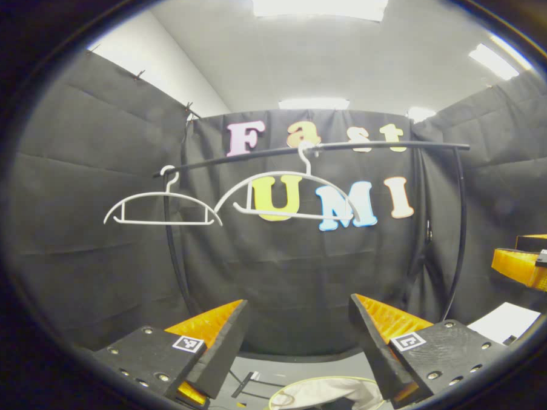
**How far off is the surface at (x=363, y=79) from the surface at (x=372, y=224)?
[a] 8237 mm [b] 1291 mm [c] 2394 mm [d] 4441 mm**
c

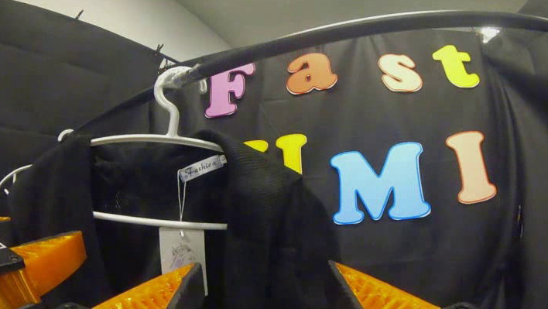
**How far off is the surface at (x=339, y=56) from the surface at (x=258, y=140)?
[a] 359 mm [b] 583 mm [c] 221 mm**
b

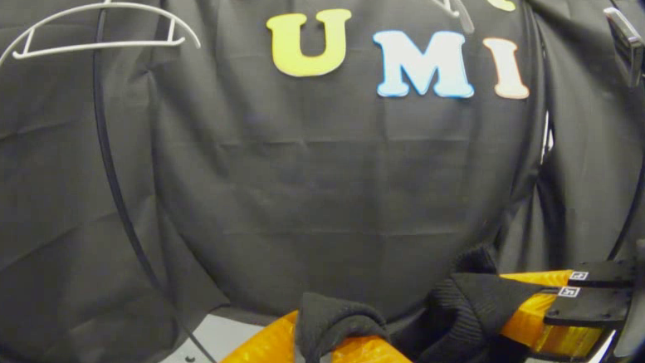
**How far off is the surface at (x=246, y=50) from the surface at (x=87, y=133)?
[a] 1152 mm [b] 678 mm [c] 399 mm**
b

